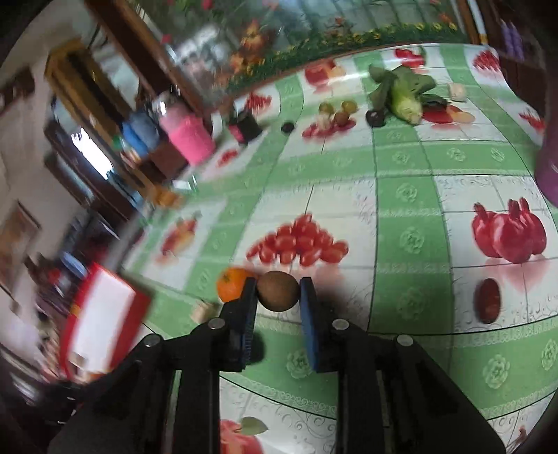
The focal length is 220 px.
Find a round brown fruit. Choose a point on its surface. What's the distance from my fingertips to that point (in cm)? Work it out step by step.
Where the fingertips would meet: pixel (278, 289), depth: about 12.9 cm
Round brown fruit: pixel (278, 289), depth: about 10.6 cm
Ahead = object depth - fingertip depth = 10.6 - 12.9 = -2.3 cm
Right of the fingertips: about 0.0 cm
Down from the fingertips: about -0.7 cm
Distance = sqrt(ahead^2 + right^2 + down^2) = sqrt((-2.3)^2 + 0.0^2 + (-0.7)^2) = 2.4 cm
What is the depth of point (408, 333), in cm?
10.3
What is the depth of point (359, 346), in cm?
6.0
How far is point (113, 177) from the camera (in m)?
3.25
